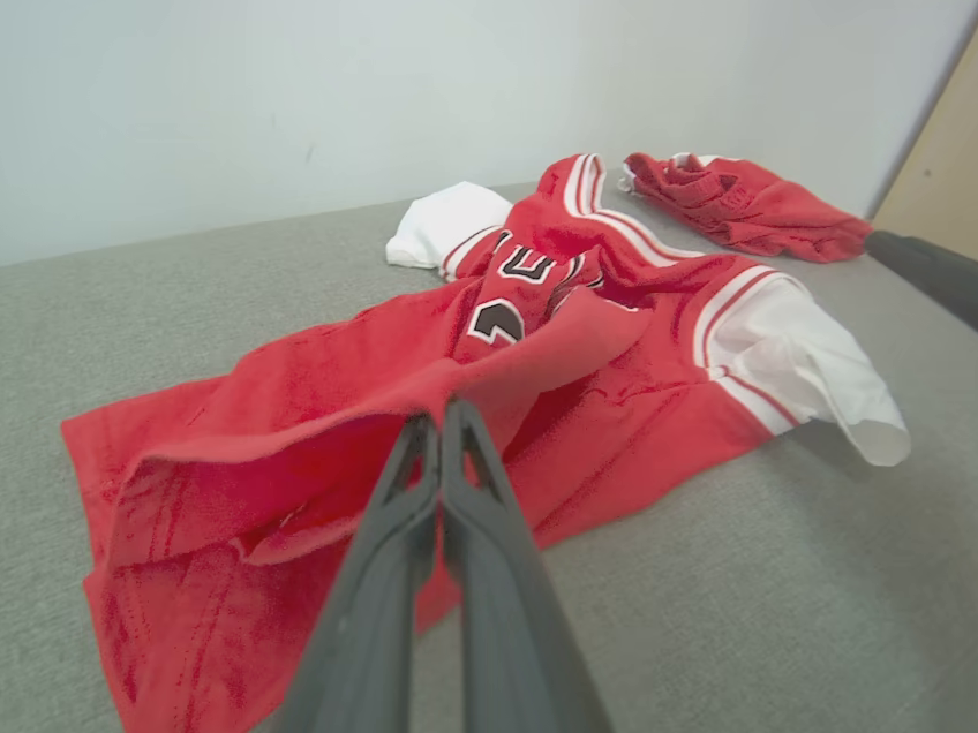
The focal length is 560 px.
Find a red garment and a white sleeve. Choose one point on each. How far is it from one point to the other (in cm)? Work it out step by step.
Red garment: pixel (721, 195), depth ~ 43.6 cm
White sleeve: pixel (449, 214), depth ~ 39.0 cm
Difference across the image ~ 22.1 cm
Depth difference = 43.6 - 39.0 = 4.6 cm
Total distance = sqrt(difference across the image**2 + depth difference**2) = sqrt(22.1**2 + 4.6**2) = 22.6 cm
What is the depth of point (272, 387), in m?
0.256
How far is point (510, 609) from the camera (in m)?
0.065
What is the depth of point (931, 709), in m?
0.197
